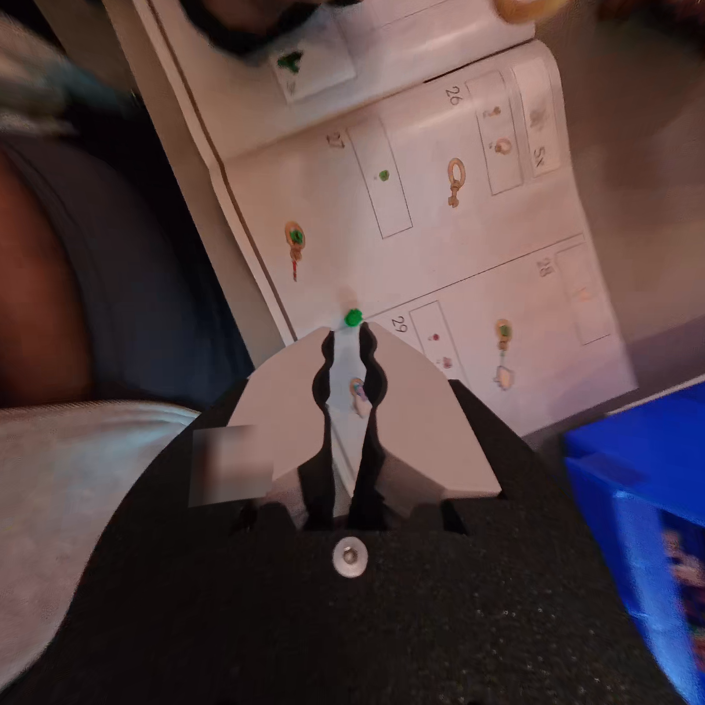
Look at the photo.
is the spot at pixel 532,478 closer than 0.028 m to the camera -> nope
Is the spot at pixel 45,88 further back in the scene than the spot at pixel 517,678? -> yep
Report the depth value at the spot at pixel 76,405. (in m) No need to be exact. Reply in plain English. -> Somewhere near 0.15 m.
